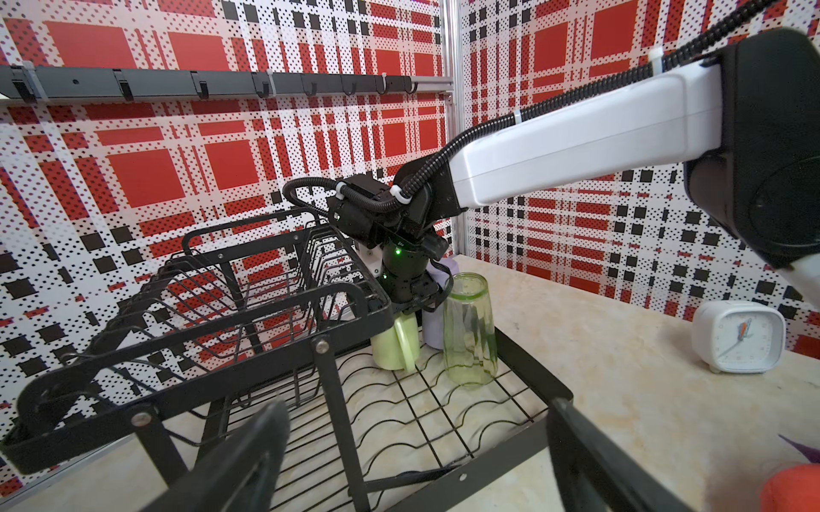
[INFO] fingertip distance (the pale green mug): 358 mm
